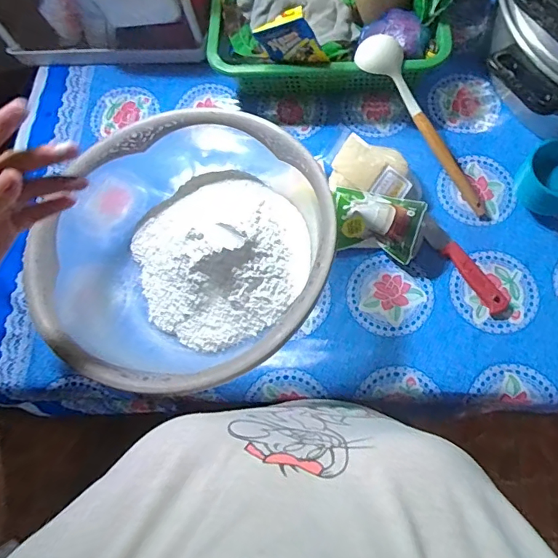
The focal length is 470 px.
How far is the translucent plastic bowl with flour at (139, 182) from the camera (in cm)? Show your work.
Edge pixels: (25, 251), (335, 251)
Actual span ≈ 34.6 cm
Apparent span = 335 − 25 = 310 px
Depth = focal length × actual span / apparent span = 470 × 34.6 / 310 = 52.5 cm
